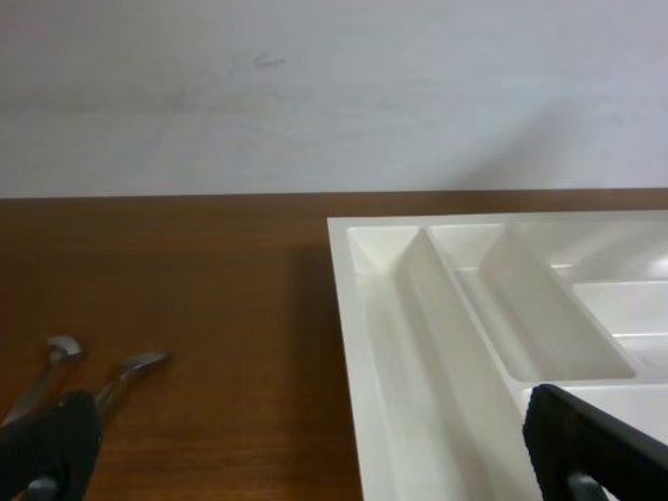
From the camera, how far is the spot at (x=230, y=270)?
45.1 cm
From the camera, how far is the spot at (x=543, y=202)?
60.0 cm
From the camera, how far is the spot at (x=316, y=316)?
39.0 cm
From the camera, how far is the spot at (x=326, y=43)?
53.7 cm
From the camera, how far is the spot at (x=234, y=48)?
53.2 cm
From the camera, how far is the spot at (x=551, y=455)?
8.8 cm
